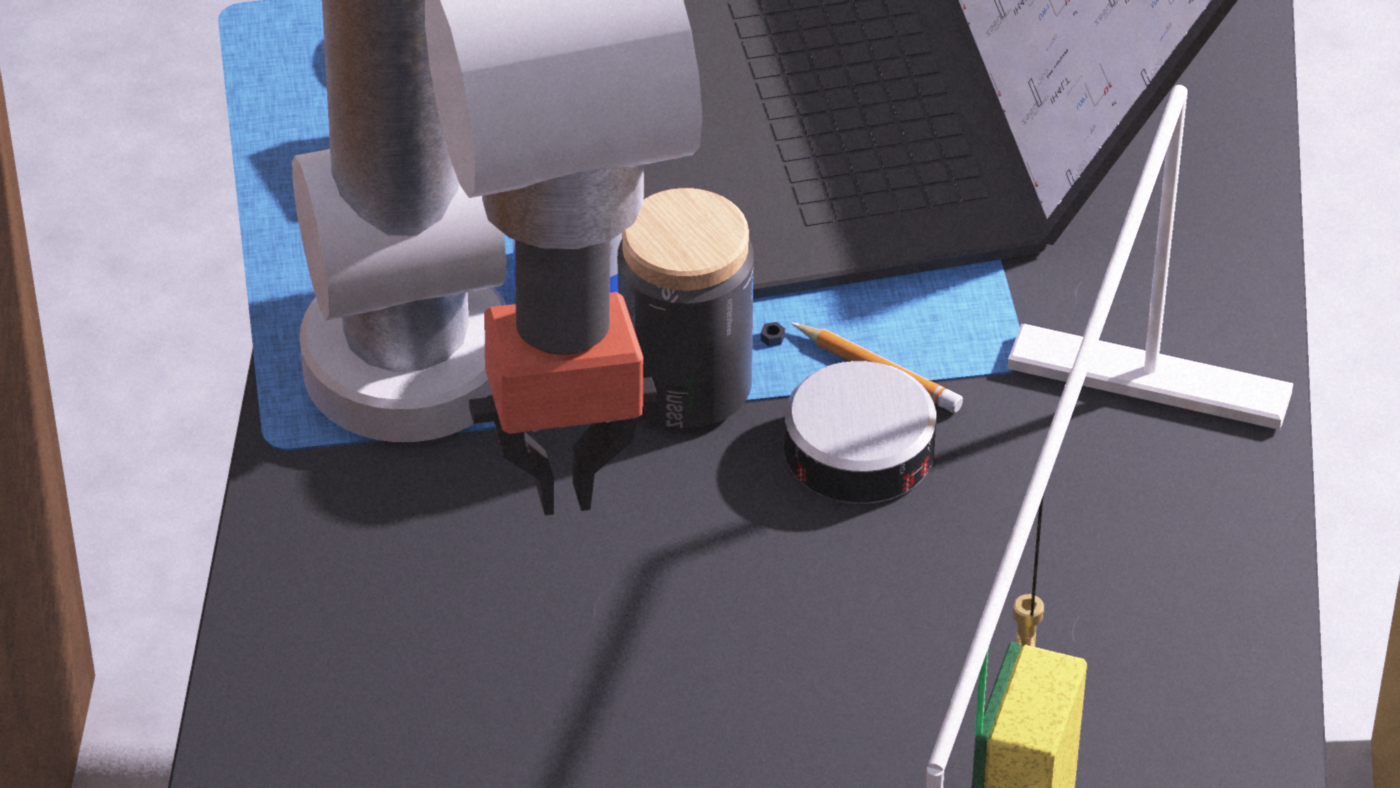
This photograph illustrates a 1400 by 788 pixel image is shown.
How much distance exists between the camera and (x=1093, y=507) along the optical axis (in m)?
2.436

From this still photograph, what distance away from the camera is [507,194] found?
6.226ft

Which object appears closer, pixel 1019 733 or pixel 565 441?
pixel 1019 733

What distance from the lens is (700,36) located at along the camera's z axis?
269.1 cm

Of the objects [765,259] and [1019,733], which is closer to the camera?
[1019,733]

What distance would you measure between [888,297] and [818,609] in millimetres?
245

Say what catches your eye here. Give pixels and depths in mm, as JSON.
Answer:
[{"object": "bolt", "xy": [1026, 619], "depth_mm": 2227}, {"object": "can", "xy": [859, 432], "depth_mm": 2428}]

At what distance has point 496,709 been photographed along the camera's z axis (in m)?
2.335

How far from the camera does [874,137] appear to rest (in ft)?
8.615

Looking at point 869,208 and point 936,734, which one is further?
point 869,208

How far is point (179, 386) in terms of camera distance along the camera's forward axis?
146.50 inches

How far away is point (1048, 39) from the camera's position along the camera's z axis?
260.5 cm

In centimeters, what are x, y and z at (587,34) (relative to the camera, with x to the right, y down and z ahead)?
(-4.8, -15.3, 184.7)

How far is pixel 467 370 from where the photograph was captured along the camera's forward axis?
8.069 ft

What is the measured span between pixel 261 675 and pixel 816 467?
1.081 feet

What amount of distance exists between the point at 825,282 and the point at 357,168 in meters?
0.337

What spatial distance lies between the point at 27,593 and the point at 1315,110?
136.0cm

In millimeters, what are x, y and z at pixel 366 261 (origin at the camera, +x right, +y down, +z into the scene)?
(-182, -72, 2377)
